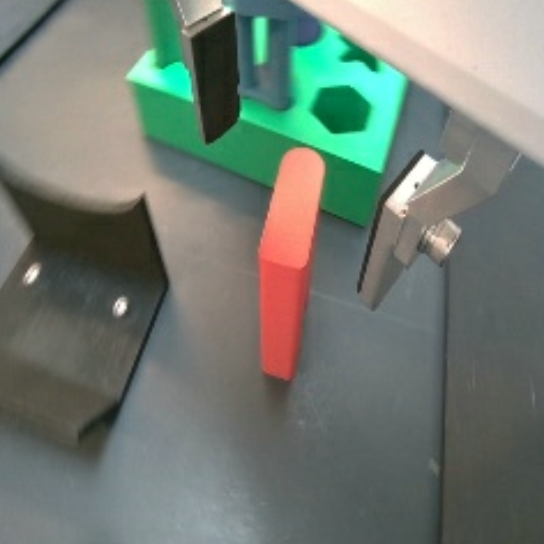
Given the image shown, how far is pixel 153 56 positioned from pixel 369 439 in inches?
11.92

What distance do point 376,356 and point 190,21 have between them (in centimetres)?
20.5

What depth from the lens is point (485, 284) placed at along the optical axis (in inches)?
9.85

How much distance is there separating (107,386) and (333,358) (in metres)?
0.15

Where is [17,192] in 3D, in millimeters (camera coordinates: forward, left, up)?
(250, 179, 42)

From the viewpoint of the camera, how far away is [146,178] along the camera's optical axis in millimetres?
331

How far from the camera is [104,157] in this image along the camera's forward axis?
343mm

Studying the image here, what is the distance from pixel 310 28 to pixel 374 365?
0.24 m

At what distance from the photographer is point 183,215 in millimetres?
312

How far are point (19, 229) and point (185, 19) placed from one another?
269 mm

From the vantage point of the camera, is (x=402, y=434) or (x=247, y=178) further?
(x=247, y=178)

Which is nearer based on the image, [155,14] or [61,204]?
[61,204]

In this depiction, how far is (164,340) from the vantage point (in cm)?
26.1

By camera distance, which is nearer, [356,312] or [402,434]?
[402,434]

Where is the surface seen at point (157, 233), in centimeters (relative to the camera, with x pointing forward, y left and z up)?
(30.4, 9.6, 2.4)

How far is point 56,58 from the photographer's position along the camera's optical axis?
1.357 feet

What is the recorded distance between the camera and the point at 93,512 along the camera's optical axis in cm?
21.3

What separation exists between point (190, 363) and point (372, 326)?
0.440 ft

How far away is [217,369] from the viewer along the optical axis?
0.826ft

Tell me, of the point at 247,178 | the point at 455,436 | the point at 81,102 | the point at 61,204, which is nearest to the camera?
the point at 455,436

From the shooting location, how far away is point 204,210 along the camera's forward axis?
314mm

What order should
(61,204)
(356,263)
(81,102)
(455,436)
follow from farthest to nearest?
(81,102), (356,263), (61,204), (455,436)

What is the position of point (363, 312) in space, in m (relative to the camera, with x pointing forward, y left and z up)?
(0.273, -0.069, -0.023)
